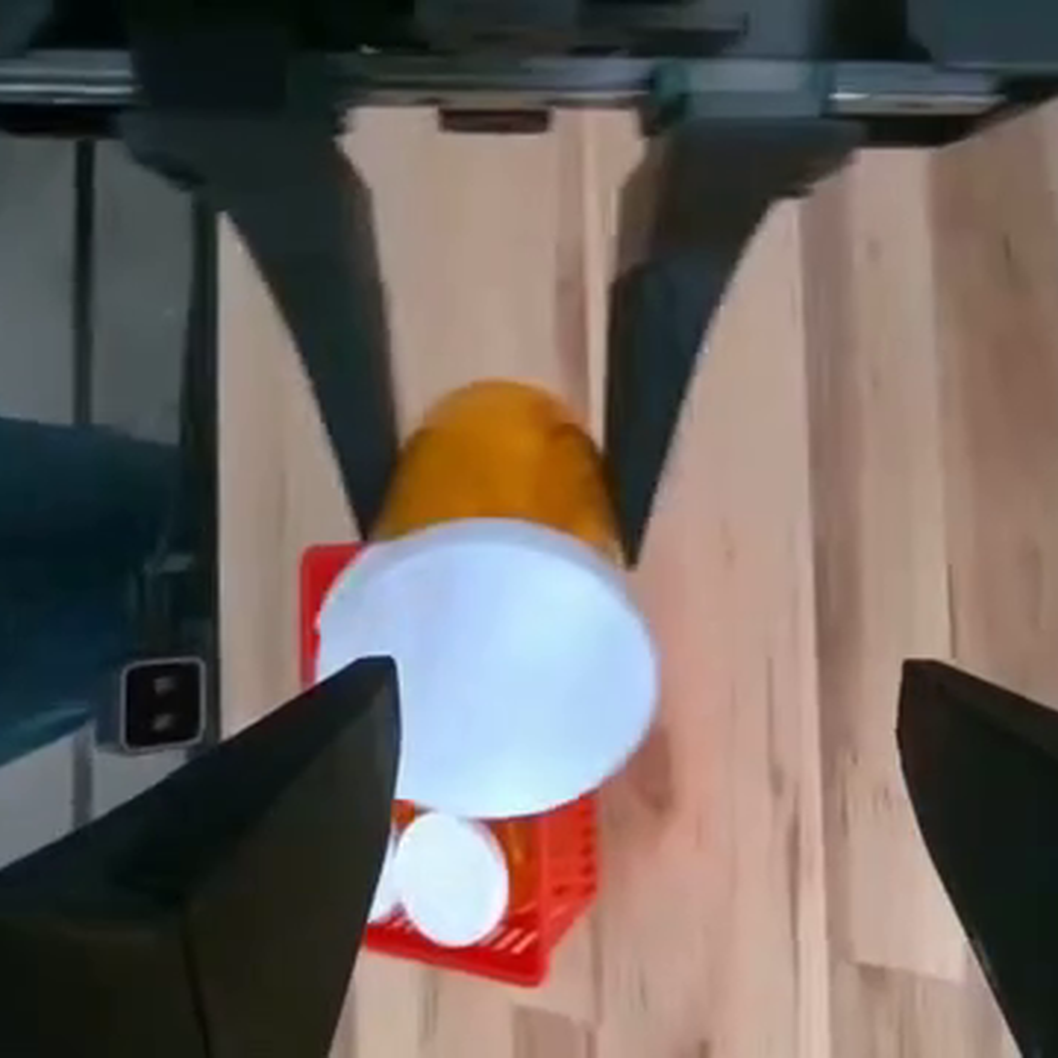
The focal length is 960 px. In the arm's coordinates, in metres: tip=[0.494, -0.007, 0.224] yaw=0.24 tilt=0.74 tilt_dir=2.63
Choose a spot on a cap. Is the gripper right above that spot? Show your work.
Cap: pixel (492, 668)
Going straight down, the gripper lands at: (1005, 663)
Error right in the picture ≈ -0.023 m
Error up in the picture ≈ 0.003 m
Picture right, in the arm's axes = (cos(yaw), sin(yaw)) = (cos(0.24), sin(0.24)) = (0.971, 0.238)
Picture up, in the arm's axes = (-sin(yaw), cos(yaw)) = (-0.238, 0.971)
Move = error right × picture right + error up × picture up = -0.023 × (0.971, 0.238) + 0.003 × (-0.238, 0.971) = (-0.023, -0.003) m
Target = tip + move = (0.494, -0.007) + (-0.023, -0.003) = (0.471, -0.010) m
Length of the move = √((-0.023)² + (-0.003)²) = 0.023 m
Lined up (within 0.02 m)? 0.023 ≥ 0.02, so no
